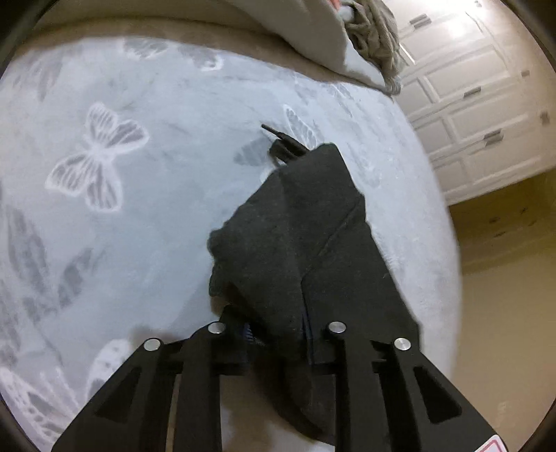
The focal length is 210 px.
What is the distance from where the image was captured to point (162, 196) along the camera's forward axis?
104 mm

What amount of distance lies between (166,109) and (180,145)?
0.109 ft

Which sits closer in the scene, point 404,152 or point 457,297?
point 404,152

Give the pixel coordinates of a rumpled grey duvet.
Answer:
(306, 31)

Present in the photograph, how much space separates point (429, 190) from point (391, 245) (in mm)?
683

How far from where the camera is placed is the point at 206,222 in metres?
0.118

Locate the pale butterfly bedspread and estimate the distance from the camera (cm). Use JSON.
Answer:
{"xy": [138, 173], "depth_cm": 9.7}

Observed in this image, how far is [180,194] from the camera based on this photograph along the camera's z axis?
111 millimetres

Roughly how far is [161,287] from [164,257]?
15 millimetres

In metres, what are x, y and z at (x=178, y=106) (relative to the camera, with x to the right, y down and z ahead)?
(-0.072, -0.091, 0.122)

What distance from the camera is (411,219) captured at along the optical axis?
0.402m

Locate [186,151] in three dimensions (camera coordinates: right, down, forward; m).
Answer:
(-0.059, -0.052, 0.120)

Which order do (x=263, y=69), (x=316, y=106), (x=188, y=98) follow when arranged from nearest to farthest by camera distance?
1. (x=188, y=98)
2. (x=263, y=69)
3. (x=316, y=106)

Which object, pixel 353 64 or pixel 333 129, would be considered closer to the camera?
pixel 333 129

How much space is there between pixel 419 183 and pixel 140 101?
0.762 meters

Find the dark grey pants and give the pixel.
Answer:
(306,222)

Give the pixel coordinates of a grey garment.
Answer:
(371, 31)

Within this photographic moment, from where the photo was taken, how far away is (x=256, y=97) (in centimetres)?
18.0

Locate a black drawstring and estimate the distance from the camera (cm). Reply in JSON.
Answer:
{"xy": [281, 138], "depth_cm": 16.7}

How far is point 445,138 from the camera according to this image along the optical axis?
1.401m

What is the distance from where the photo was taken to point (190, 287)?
103mm

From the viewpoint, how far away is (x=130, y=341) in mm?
74
